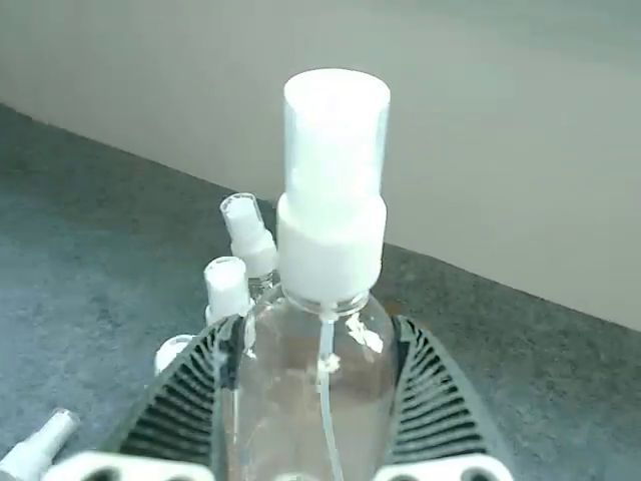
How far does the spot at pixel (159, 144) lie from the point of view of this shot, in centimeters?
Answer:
49.5 cm
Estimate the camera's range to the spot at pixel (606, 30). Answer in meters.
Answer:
0.280 m
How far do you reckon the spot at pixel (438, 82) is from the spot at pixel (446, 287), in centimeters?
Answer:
17.3 cm
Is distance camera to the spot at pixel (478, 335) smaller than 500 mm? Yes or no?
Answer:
Yes
